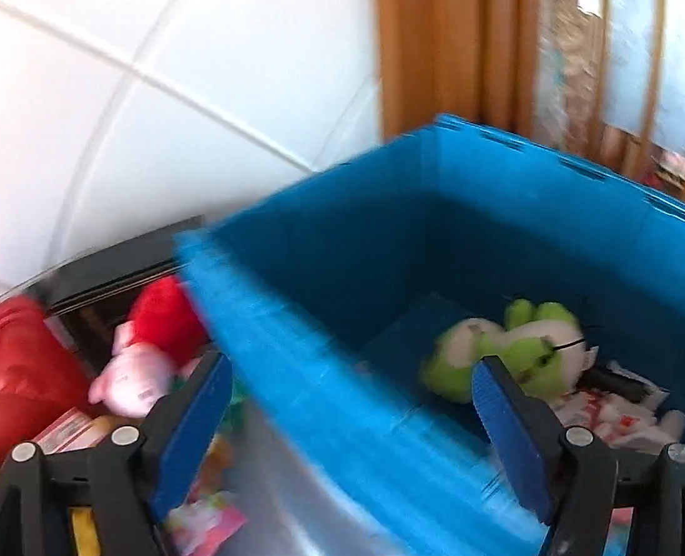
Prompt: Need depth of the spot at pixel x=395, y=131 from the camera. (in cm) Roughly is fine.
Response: 70

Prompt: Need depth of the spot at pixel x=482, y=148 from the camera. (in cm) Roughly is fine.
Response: 46

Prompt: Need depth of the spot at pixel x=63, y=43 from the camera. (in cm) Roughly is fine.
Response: 36

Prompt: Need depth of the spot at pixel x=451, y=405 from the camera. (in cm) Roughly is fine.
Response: 46

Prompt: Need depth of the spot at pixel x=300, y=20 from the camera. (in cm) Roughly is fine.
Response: 56

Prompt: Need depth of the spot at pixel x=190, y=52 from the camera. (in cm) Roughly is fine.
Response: 49

